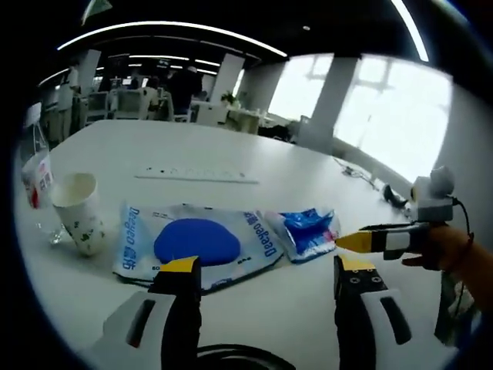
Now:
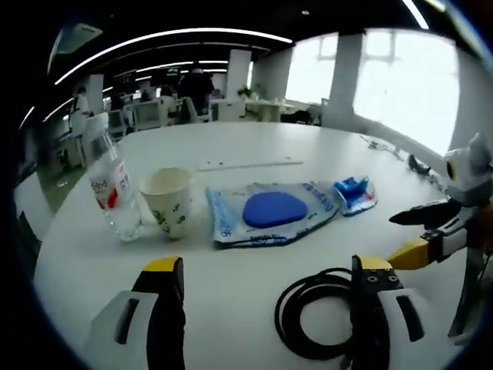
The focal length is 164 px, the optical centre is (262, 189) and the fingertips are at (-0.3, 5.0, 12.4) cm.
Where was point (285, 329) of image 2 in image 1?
out of view
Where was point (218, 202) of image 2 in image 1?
[131, 222]
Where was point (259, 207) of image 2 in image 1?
[177, 238]
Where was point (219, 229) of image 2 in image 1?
[122, 258]
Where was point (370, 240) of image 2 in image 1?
[316, 298]
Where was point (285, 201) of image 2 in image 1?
[213, 234]
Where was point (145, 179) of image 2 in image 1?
[62, 182]
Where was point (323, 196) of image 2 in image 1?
[267, 234]
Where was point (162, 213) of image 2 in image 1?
[68, 227]
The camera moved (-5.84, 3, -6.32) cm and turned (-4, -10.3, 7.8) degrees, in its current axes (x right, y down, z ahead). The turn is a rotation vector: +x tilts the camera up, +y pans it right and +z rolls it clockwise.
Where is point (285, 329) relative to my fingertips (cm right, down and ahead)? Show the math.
In image 1: out of view, so can't triangulate
Depth: about 11.2 cm
Right of the camera: about 2.2 cm
Down from the camera: about 13.3 cm
Offset = (right, down, depth) - fingertips = (2.2, 13.3, 11.2) - (-0.3, 5.0, 12.4) = (2.5, 8.3, -1.2) cm
Between the fingers? no
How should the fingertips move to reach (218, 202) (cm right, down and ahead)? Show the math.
In image 1: (131, 222)
Lens distortion: too large to triangulate
Depth: about 24.2 cm
Right of the camera: about -6.7 cm
Down from the camera: about 2.0 cm
Offset = (right, down, depth) - fingertips = (-6.7, 2.0, 24.2) - (-0.3, 5.0, 12.4) = (-6.4, -3.0, 11.8) cm
Between the fingers? no
